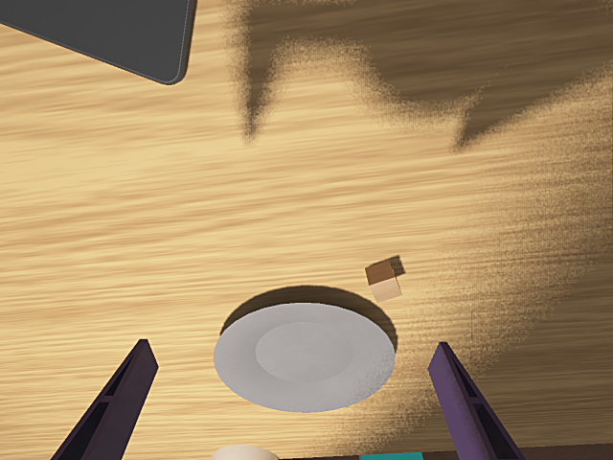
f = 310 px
1. Camera-to-block at 382,282 range?
1) 12cm
2) 22cm
2
2. Estimate the real-world distance between the block at 382,282 and the plate at 304,357.
1) 18cm
2) 8cm
3) 26cm
4) 12cm
4
3. For this image, is the point at 199,8 less than 8.1cm away from the camera?
1) No
2) Yes
1
4. Need depth of the plate at 304,357 from the camera.
1) 57cm
2) 29cm
2
5. Find the depth of the point at 42,164.
1) 33cm
2) 19cm
2
6. Give me the direct distance from the point at 193,332 to the point at 199,8.
1) 24cm
2) 38cm
3) 15cm
4) 59cm
1
7. What's the depth to the point at 490,336?
1) 17cm
2) 28cm
2
